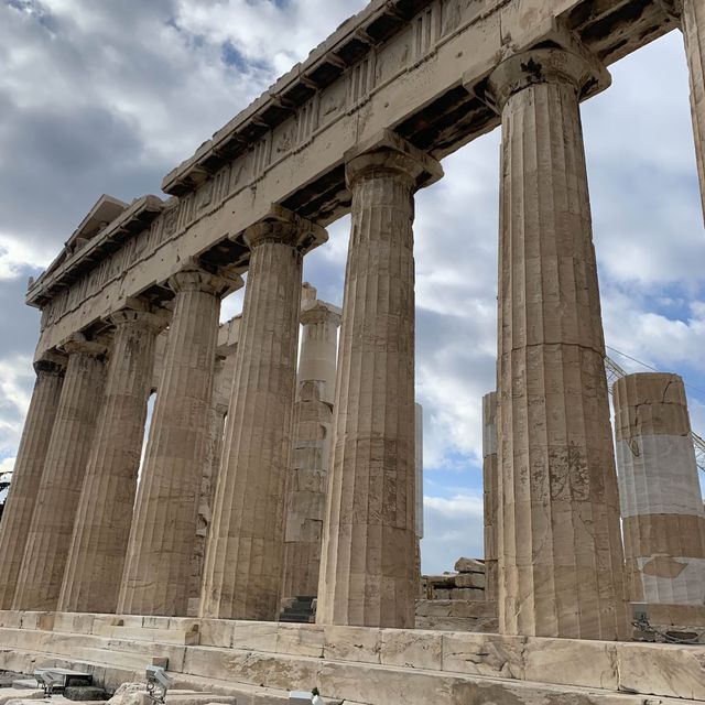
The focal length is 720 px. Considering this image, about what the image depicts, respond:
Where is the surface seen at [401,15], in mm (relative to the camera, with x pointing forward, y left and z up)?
(16266, -1106, 7596)

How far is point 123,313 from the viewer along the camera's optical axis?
995 inches

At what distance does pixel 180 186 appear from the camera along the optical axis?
23.0 metres

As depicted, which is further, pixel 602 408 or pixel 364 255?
pixel 364 255

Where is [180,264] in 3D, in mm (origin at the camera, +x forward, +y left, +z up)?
(22234, 5319, 2702)

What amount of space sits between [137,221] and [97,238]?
114 inches

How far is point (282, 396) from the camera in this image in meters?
17.9

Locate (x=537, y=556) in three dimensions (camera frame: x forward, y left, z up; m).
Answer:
(10.24, -2.62, -2.90)

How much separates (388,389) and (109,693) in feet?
23.5

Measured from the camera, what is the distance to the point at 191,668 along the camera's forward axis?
1260 cm

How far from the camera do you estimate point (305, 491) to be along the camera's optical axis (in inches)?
1030

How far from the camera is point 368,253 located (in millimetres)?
15281

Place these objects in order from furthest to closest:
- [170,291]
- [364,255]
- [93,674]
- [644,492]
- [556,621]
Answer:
[170,291], [644,492], [364,255], [93,674], [556,621]

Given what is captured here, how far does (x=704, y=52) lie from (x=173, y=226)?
56.2 ft

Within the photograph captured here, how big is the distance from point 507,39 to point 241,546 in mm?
11902

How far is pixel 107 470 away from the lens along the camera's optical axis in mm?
23562

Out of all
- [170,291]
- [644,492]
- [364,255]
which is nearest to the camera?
[364,255]

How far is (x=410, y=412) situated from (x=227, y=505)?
16.8ft

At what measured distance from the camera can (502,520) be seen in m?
10.9

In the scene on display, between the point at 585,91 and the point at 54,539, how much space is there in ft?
74.1

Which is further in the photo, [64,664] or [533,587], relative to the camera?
[64,664]

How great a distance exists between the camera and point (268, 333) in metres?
18.2
